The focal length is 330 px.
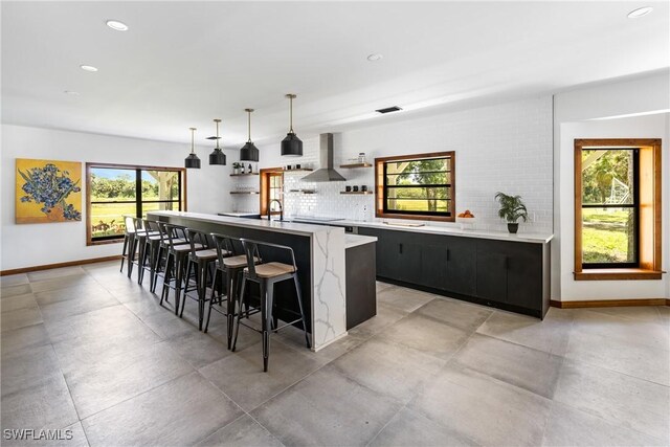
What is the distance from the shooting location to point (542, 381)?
2.50m

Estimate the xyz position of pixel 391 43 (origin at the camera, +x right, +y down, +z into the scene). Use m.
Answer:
(0.45, -1.45, 2.69)

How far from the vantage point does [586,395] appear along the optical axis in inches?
92.1

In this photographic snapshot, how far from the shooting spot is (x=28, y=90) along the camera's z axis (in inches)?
151

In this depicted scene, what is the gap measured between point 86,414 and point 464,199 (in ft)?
15.5

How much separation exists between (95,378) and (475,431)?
8.97 feet

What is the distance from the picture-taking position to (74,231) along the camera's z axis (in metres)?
6.39

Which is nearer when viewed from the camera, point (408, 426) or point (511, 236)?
point (408, 426)

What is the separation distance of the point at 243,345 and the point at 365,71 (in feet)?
9.46

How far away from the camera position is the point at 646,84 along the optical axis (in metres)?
3.55

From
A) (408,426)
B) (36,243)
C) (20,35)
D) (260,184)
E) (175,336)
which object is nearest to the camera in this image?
(408,426)

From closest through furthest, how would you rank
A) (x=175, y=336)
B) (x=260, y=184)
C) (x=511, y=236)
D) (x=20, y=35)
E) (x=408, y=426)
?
(x=408, y=426) < (x=20, y=35) < (x=175, y=336) < (x=511, y=236) < (x=260, y=184)

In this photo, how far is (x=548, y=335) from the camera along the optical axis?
3.32 metres

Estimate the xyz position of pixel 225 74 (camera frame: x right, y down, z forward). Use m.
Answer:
(-1.10, -1.50, 3.36)

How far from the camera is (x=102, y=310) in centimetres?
399

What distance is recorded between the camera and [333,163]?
6.50 metres

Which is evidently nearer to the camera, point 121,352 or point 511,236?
point 121,352

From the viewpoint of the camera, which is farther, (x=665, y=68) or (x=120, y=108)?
(x=120, y=108)

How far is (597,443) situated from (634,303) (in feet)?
10.5

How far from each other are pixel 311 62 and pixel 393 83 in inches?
39.9

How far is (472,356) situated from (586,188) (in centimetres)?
299

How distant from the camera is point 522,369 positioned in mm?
2680

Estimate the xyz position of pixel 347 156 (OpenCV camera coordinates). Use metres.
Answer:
(0.23, -1.27, 6.32)
